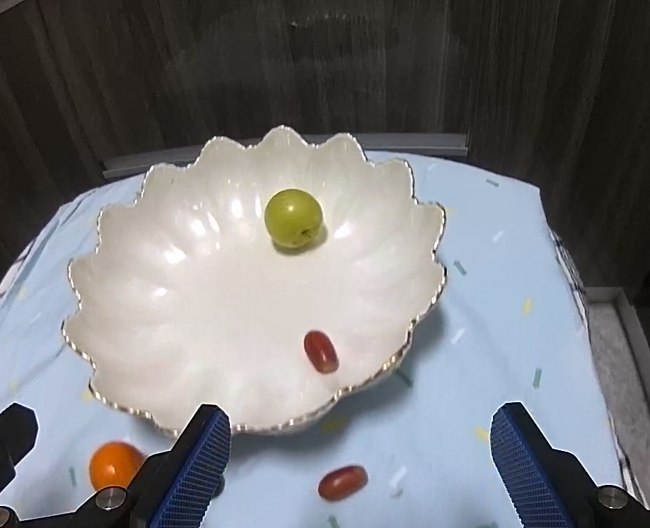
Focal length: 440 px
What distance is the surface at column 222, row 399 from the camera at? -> 283 mm
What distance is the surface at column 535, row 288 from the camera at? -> 317 mm
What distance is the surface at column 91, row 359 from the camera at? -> 257 mm
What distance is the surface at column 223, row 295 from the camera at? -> 351 mm
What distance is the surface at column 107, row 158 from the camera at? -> 648 mm
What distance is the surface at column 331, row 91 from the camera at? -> 553 mm
